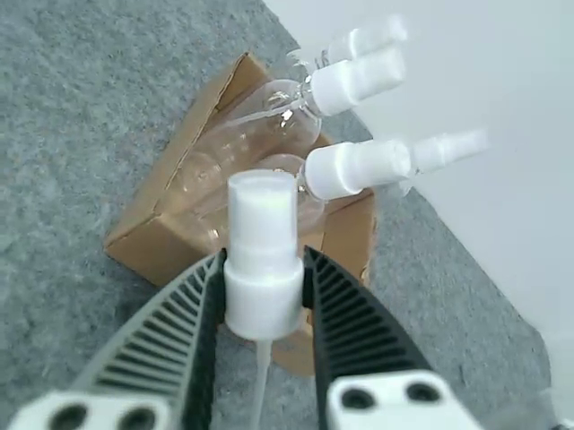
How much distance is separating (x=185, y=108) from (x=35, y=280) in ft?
0.470

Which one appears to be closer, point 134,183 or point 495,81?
point 134,183

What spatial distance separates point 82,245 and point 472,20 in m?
0.435

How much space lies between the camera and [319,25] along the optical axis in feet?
1.518

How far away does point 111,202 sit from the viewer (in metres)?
0.205

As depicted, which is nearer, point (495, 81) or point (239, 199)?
point (239, 199)

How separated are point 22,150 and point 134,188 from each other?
5.3 centimetres

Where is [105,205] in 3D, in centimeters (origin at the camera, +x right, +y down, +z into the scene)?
(-8.9, -0.7, 20.2)

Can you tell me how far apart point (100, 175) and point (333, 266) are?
143 mm

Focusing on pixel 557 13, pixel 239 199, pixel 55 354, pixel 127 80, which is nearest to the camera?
pixel 239 199

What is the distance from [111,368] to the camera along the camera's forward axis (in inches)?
3.33

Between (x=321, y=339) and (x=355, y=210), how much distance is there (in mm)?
265

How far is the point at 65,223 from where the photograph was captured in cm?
18.7

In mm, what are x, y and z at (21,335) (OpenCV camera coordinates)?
(-105, 46, 162)

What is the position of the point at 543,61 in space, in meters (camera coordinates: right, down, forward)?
(0.277, -0.170, 0.435)

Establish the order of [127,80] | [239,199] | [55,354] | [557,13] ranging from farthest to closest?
[557,13], [127,80], [55,354], [239,199]

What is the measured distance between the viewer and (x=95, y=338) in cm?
17.9

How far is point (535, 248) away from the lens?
23.80 inches

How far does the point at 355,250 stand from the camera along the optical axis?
32.0 centimetres

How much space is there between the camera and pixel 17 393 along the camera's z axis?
6.08 inches

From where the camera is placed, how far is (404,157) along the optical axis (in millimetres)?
161

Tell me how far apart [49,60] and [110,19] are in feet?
0.189

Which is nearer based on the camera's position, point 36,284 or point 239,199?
point 239,199
